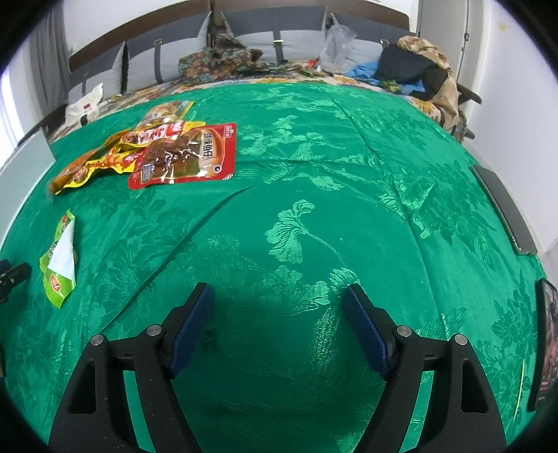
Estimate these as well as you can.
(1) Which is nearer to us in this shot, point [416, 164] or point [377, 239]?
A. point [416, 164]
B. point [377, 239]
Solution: B. point [377, 239]
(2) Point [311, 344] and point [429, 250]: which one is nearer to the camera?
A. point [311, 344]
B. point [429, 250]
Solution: A. point [311, 344]
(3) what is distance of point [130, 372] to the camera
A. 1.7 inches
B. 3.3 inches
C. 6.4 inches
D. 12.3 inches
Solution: B. 3.3 inches
